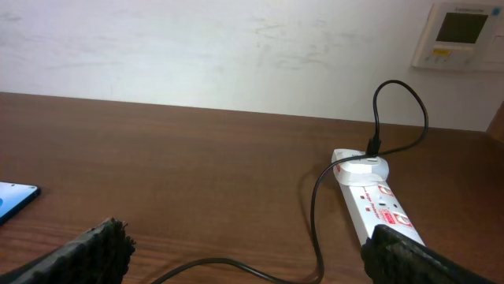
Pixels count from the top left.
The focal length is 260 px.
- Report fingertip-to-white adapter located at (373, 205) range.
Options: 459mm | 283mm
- 283mm
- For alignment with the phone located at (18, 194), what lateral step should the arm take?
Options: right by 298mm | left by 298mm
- left by 298mm
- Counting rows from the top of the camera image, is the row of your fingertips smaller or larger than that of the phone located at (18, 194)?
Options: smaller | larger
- larger
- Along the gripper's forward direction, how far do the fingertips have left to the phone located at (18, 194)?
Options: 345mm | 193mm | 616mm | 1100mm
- 193mm
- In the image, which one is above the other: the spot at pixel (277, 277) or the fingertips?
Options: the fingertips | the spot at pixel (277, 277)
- the fingertips
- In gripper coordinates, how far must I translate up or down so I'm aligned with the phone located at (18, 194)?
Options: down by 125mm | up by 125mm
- down by 125mm
